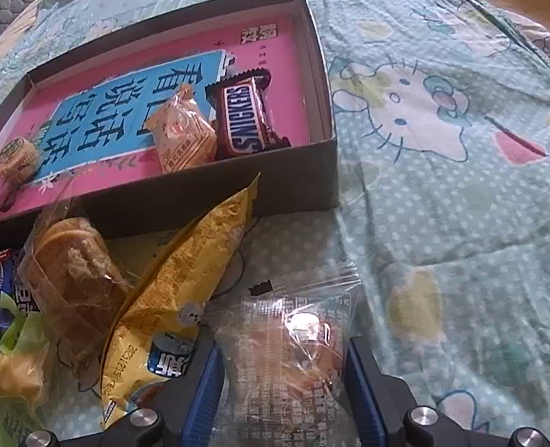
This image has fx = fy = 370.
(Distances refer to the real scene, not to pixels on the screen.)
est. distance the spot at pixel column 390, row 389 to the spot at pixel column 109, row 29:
49 cm
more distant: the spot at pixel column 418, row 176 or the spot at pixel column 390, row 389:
the spot at pixel column 418, row 176
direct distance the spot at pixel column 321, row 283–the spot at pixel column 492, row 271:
7 cm
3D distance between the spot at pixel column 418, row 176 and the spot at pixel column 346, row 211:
4 cm
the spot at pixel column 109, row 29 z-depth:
39 cm
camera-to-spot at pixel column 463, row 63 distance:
22 cm
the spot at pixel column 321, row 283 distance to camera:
14 cm
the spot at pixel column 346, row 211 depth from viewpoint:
16 cm
